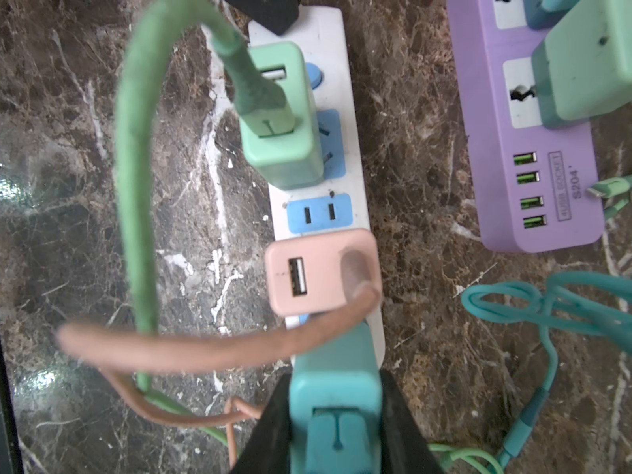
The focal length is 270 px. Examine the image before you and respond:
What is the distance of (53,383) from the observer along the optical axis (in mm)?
180

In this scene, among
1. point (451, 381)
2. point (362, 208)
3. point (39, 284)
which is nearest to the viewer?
point (362, 208)

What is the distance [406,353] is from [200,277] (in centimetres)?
13.6

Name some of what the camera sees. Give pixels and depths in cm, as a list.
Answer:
- purple power strip (531, 172): 12.9 cm
- green adaptor (287, 160): 9.4 cm
- teal plug (336, 394): 7.1 cm
- pink adaptor (318, 277): 9.1 cm

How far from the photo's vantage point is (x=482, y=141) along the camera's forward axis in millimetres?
144

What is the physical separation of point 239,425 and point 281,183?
14.4cm

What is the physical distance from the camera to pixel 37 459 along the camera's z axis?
0.593ft

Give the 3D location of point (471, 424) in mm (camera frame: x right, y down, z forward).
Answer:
(97, 110, 159)

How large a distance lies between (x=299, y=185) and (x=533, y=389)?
18.5cm

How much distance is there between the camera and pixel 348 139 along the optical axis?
0.138 metres

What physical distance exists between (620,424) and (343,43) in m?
0.273

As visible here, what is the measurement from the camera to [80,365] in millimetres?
179

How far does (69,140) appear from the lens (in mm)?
179

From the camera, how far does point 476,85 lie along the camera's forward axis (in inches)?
5.60

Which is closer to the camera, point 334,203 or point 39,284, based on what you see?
point 334,203

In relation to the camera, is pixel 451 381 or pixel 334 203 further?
pixel 451 381

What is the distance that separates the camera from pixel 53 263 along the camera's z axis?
0.180 m

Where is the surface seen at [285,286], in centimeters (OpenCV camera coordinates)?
(-1.0, 1.6, 9.2)
